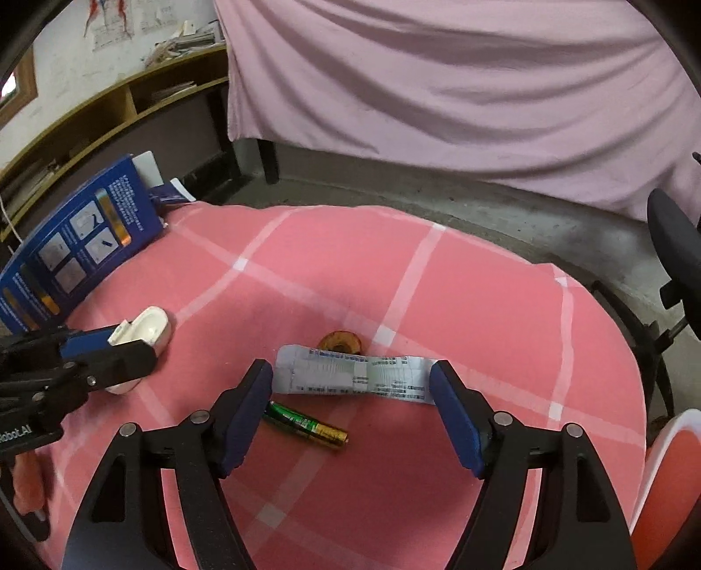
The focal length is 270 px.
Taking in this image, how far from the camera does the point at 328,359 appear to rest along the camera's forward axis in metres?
0.12

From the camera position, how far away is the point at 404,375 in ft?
0.38

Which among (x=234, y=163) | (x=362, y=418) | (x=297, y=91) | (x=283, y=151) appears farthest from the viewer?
(x=234, y=163)

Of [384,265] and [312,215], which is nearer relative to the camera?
[384,265]

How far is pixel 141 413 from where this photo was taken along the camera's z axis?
0.10 m

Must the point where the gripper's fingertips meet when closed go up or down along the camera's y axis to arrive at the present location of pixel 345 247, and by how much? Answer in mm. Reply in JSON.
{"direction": "up", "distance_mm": 65}

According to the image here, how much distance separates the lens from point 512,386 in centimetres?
11.0

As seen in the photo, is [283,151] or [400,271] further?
[283,151]

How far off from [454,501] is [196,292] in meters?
0.18

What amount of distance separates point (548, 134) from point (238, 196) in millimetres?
1274

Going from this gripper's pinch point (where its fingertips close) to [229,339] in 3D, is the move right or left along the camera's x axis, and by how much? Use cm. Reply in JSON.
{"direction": "left", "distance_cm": 6.5}

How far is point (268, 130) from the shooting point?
0.85 meters

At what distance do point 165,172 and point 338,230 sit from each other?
46.96 inches

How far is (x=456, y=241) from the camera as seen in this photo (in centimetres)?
17.0

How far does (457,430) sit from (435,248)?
0.383 feet

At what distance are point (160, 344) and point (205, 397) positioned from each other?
0.04 m

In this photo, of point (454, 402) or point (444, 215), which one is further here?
point (444, 215)

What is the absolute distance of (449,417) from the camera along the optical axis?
84 millimetres

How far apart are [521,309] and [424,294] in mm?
62

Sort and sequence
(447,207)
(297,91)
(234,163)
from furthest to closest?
(234,163)
(447,207)
(297,91)

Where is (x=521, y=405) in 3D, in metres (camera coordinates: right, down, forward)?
(0.085, 0.055, 0.104)

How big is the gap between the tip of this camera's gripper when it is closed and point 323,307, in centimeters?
3.6

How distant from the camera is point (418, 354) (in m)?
0.13

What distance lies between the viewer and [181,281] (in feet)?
0.51

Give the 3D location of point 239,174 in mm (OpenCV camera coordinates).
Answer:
(-571, -622, 1244)

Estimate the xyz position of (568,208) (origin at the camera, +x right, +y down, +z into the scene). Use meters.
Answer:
(0.755, -0.289, 0.655)

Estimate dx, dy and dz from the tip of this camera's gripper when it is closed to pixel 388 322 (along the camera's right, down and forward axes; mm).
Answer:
(20, -21, 8)
